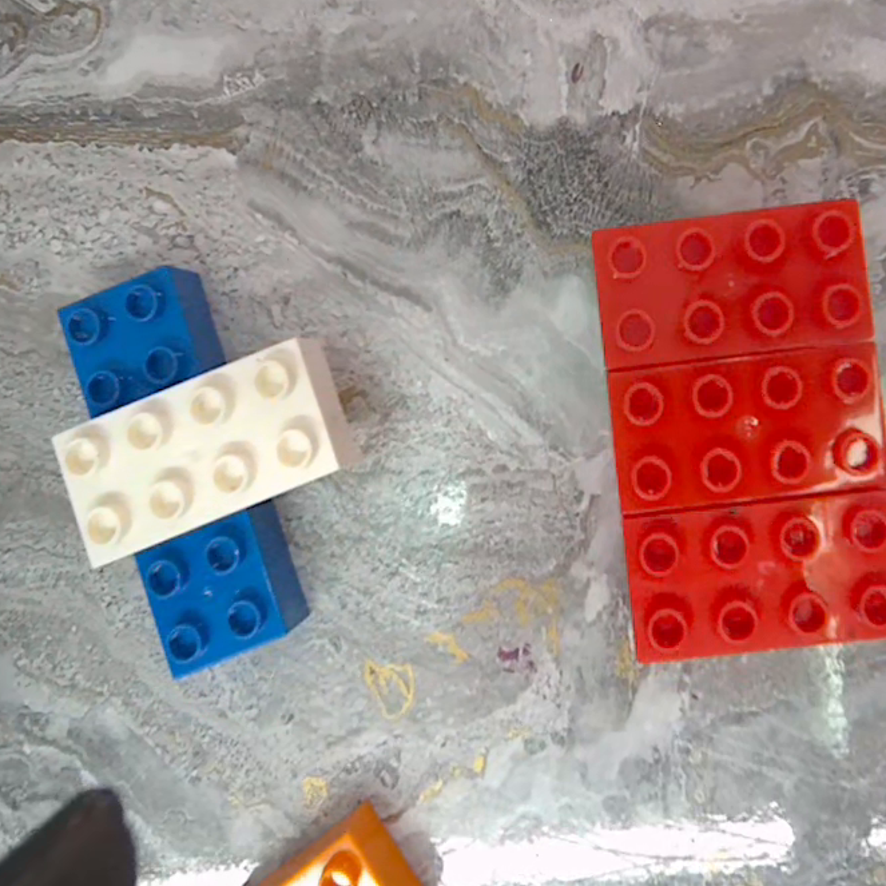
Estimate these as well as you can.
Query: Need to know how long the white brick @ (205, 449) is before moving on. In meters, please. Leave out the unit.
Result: 0.066
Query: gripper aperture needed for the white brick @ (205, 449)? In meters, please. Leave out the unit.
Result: 0.031
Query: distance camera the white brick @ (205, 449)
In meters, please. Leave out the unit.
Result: 0.214
